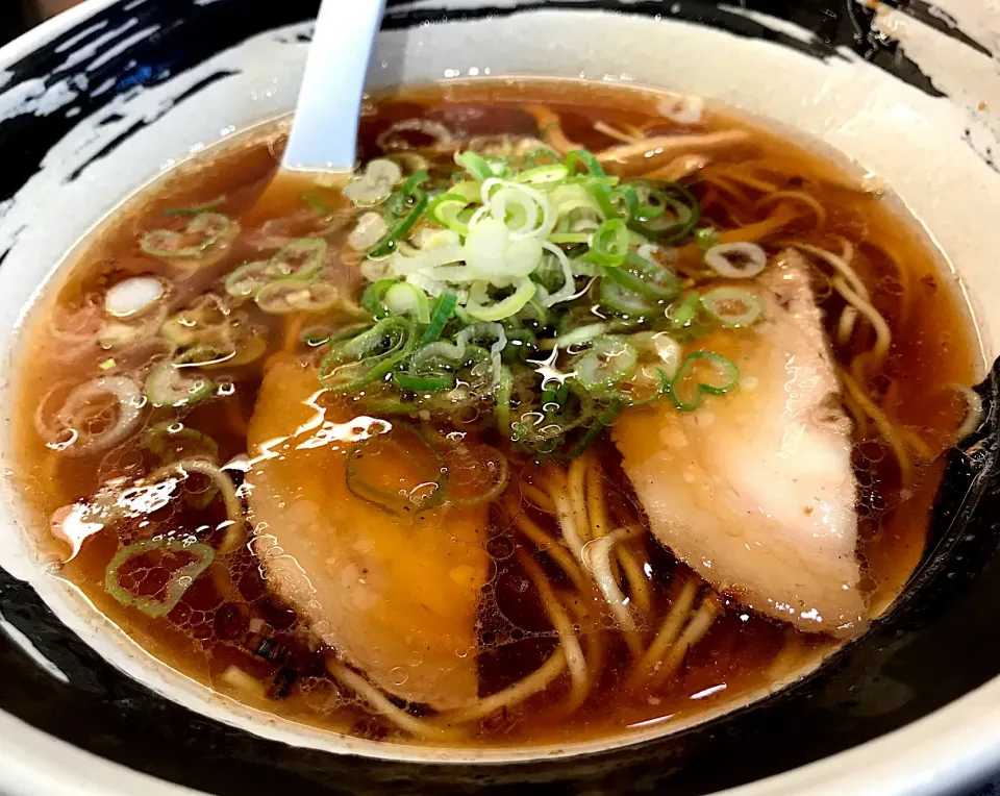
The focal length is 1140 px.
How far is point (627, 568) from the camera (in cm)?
18.7
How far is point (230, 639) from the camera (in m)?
0.180
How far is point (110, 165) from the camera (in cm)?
24.8
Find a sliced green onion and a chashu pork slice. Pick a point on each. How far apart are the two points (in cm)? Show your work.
Sliced green onion: at (172, 583), depth ≈ 18.5 cm
Chashu pork slice: at (760, 466), depth ≈ 19.5 cm
Offset across the image ≈ 9.9 cm
Depth offset = 19.5 - 18.5 = 1.0 cm
Distance = √(offset across the image² + depth offset²) = √(9.9² + 1.0²) = 10.0 cm
